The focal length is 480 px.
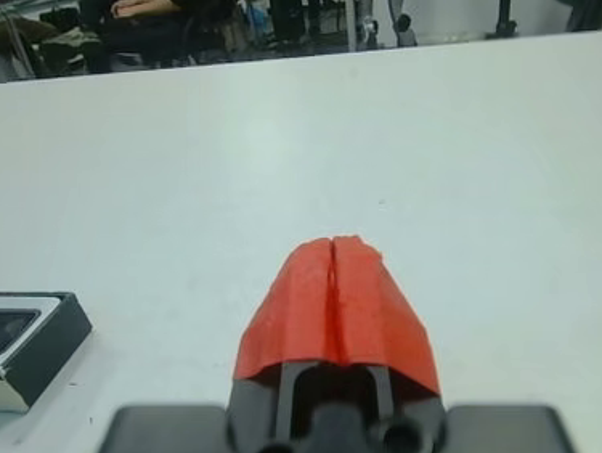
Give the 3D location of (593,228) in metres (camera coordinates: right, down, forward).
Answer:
(0.150, 0.001, 0.239)

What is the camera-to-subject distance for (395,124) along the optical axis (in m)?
0.425

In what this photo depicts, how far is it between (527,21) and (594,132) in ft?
9.395

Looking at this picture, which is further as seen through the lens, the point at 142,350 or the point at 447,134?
the point at 447,134

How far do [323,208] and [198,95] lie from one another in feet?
1.233

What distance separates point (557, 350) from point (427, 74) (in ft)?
1.503

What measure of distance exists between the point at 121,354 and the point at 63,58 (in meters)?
3.051

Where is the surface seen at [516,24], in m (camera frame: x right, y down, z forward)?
(1.170, -1.084, 2.702)

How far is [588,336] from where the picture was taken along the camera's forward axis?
17.3cm

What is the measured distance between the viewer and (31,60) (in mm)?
3130

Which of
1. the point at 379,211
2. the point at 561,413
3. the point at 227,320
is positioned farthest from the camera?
the point at 379,211

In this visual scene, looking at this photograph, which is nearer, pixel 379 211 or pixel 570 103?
pixel 379 211

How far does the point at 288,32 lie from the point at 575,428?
3725 mm

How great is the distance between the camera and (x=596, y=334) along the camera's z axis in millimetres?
172

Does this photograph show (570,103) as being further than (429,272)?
Yes

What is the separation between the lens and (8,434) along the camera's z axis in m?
0.172

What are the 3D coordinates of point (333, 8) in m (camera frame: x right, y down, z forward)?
(0.224, -1.448, 3.453)

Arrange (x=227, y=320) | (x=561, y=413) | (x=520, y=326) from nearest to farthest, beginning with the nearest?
(x=561, y=413) → (x=520, y=326) → (x=227, y=320)

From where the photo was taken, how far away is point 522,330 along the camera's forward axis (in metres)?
0.181

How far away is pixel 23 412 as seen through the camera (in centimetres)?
18.1

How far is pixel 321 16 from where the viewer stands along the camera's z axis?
3.498m

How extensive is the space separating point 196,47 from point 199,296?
276.0 cm

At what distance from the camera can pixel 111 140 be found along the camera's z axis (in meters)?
0.492
